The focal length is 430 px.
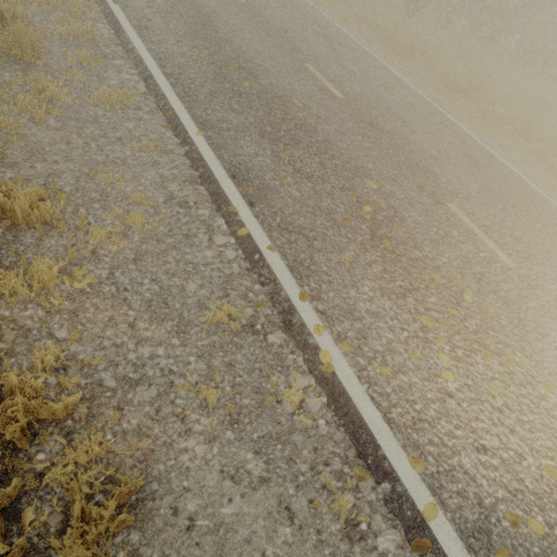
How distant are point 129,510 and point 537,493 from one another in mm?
3357

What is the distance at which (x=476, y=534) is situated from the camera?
3.17m

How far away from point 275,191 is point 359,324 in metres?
2.31

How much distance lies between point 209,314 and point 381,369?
5.76 feet

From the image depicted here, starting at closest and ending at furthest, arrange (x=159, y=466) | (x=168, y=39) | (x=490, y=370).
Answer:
1. (x=159, y=466)
2. (x=490, y=370)
3. (x=168, y=39)

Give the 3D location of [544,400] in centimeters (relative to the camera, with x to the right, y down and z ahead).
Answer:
(283, 130, 435)

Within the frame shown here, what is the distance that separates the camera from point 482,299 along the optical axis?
5338 millimetres

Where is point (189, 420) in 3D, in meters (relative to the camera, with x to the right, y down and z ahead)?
(-0.70, 1.14, 3.40)

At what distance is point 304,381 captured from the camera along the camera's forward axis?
155 inches

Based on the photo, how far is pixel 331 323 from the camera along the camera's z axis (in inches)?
173

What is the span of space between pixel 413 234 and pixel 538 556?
3.98 m

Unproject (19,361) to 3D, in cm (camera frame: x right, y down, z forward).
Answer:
(-198, 65, 338)

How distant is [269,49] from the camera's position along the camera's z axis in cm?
977

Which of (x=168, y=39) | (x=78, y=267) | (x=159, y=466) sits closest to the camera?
(x=159, y=466)

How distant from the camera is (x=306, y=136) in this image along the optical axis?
7.22 meters

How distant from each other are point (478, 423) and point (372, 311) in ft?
5.01

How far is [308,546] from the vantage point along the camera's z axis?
2.95m

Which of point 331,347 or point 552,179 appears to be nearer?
point 331,347

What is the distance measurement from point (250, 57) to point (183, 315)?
687 cm

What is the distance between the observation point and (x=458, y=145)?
9.33 meters

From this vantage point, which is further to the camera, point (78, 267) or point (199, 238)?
point (199, 238)

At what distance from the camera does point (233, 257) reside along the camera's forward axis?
490cm

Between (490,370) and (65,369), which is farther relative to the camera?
(490,370)
